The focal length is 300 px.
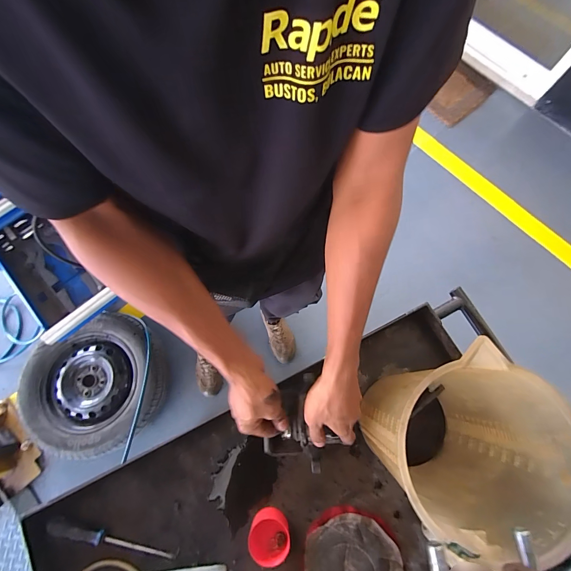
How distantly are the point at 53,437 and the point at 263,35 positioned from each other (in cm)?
151.7

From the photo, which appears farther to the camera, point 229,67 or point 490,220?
point 490,220

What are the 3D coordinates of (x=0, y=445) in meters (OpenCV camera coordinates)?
(-1.170, 0.662, 1.207)

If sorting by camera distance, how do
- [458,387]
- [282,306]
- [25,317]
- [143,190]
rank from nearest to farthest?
[143,190], [458,387], [282,306], [25,317]

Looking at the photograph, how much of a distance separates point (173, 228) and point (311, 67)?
230 millimetres

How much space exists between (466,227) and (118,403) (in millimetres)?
1798

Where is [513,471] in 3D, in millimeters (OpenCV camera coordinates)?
(304, 248, 398)

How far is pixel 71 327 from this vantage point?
0.761 meters

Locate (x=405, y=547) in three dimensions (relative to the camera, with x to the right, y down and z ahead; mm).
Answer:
(211, 462, 518)

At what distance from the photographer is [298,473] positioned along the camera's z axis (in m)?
0.537

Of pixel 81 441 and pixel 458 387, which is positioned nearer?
pixel 458 387

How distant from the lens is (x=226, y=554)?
20.07 inches

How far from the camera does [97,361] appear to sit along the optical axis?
1.216 metres

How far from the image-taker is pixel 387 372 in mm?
598

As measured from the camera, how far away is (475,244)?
5.069 ft

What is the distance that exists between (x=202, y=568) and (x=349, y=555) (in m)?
0.249

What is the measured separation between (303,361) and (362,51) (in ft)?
4.205

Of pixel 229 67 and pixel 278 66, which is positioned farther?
pixel 278 66

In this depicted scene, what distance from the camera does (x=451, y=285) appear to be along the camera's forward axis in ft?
4.925

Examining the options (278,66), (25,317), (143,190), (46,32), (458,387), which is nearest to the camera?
(46,32)

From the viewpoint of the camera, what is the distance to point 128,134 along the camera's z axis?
203 mm

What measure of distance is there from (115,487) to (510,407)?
25.38 inches

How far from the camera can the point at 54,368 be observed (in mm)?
1247
